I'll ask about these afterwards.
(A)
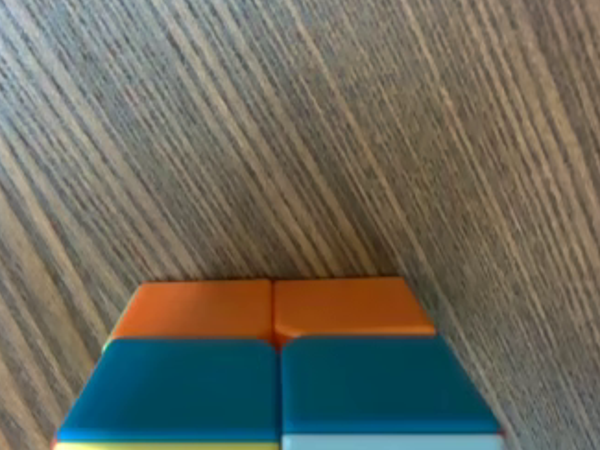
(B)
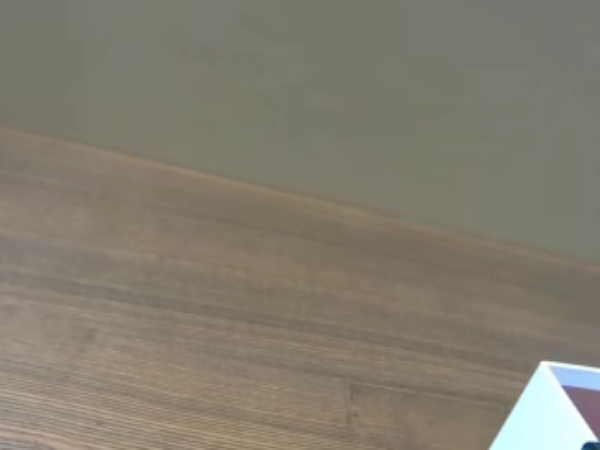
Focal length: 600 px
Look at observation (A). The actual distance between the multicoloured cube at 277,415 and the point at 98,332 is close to 58 mm.
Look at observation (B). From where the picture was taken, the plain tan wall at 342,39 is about 559 mm away.
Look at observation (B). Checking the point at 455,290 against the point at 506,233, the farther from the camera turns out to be the point at 506,233.
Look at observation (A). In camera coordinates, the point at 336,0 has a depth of 101 mm.
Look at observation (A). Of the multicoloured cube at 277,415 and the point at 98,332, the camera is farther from the point at 98,332.
